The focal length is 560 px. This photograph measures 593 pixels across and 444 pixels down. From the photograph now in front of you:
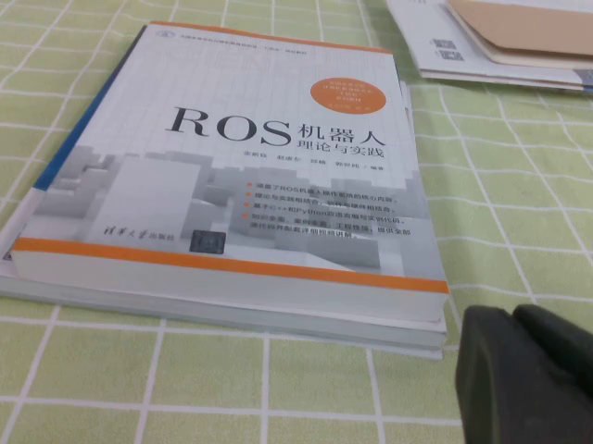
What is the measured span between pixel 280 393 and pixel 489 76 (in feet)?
1.064

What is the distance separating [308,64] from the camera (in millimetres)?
397

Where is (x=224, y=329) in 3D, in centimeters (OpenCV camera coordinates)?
(-3.3, 4.6, 25.4)

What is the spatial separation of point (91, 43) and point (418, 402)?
0.394 metres

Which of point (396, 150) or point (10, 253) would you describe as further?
point (396, 150)

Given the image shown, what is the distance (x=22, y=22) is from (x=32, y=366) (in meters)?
0.372

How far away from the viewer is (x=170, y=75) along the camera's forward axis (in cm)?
37.2

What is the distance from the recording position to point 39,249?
248 millimetres

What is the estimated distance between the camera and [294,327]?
25.1 centimetres

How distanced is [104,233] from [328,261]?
0.102m

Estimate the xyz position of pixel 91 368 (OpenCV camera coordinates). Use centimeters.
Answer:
(-8.7, 5.9, 23.7)

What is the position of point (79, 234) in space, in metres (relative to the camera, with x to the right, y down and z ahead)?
(-0.099, 0.003, 0.255)

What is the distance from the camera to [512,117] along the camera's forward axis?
41.9cm

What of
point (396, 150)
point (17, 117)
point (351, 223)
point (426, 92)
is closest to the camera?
point (351, 223)

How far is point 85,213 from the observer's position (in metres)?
0.266

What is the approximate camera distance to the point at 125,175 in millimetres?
286

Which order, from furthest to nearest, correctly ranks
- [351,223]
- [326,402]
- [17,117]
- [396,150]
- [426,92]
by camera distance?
[426,92] > [17,117] > [396,150] > [351,223] > [326,402]

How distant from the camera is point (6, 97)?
397mm

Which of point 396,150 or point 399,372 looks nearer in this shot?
point 399,372

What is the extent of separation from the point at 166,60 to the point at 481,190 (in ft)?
0.740

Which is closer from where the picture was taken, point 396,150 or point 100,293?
point 100,293

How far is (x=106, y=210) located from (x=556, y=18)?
43.1 cm

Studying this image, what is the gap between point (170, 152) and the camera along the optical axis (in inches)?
11.97
